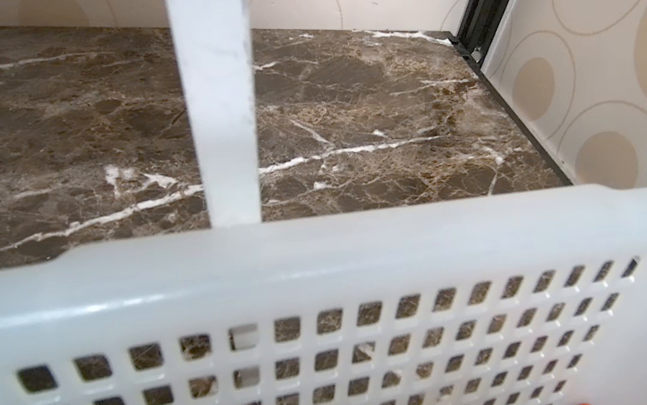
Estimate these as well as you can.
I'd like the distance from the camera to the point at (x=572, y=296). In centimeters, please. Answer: 11.8
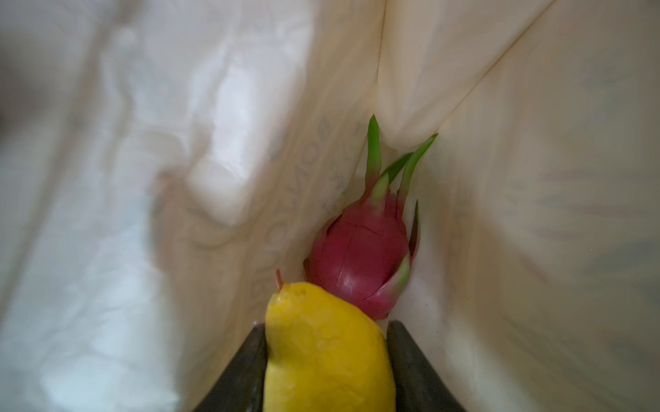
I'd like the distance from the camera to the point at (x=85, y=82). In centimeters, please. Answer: 5.3
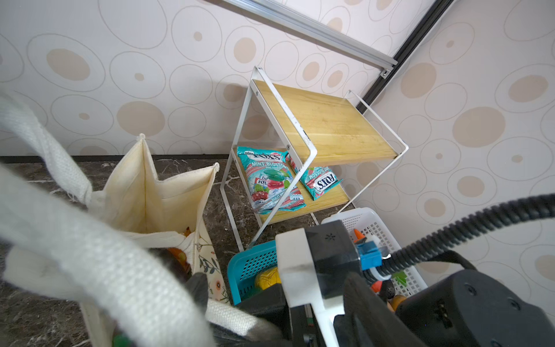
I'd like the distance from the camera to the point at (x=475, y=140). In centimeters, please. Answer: 54.6
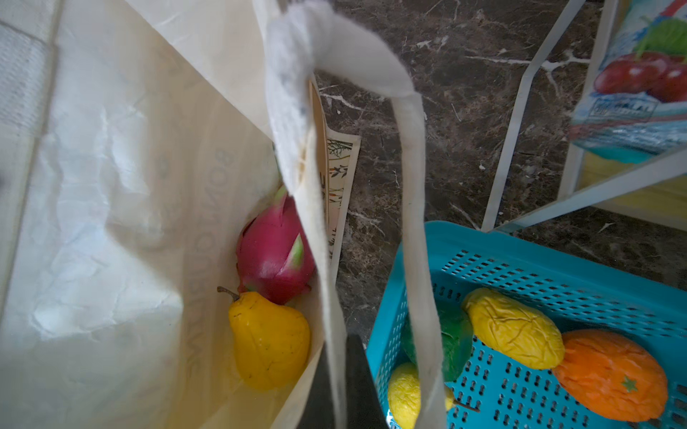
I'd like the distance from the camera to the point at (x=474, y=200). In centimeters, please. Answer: 29.5
